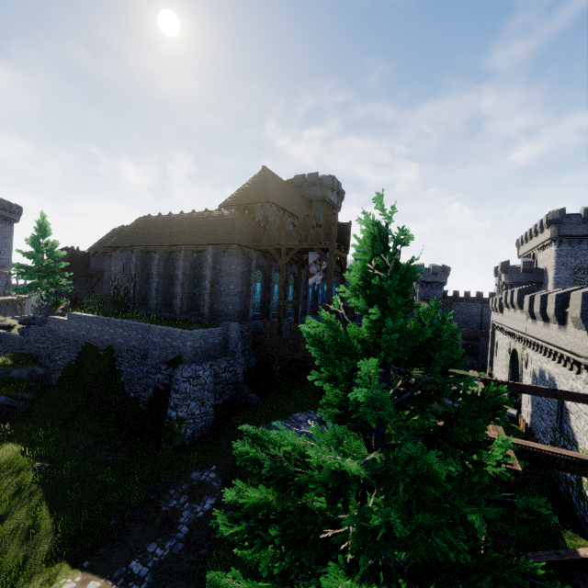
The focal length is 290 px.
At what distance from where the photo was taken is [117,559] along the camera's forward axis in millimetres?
10578

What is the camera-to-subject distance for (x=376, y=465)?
328 cm

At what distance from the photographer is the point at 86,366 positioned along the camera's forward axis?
21.4 m

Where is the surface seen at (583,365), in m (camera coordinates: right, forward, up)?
(13.86, 14.05, -3.40)

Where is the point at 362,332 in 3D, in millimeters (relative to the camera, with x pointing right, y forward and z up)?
(1079, 4633, -601)

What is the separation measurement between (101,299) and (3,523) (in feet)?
71.3

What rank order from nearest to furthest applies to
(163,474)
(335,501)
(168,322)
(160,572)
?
(335,501) < (160,572) < (163,474) < (168,322)

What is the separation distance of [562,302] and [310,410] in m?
16.1

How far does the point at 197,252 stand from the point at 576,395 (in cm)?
2290

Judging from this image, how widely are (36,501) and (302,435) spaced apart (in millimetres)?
16192

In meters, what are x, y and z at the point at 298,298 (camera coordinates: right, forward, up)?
(0.35, 24.70, -0.35)

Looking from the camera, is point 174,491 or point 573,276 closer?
point 174,491

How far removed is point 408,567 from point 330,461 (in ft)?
10.4

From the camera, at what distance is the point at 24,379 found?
2291 cm

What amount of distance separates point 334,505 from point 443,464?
1.21 meters

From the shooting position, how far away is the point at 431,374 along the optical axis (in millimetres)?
3887

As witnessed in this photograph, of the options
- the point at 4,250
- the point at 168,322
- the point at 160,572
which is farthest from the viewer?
the point at 4,250

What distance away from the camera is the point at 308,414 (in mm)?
17938

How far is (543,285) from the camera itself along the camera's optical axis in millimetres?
43219

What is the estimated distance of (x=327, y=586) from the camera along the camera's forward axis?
10.3ft

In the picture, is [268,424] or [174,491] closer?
[174,491]

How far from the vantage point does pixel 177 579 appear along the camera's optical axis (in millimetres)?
9766

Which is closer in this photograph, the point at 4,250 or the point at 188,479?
the point at 188,479
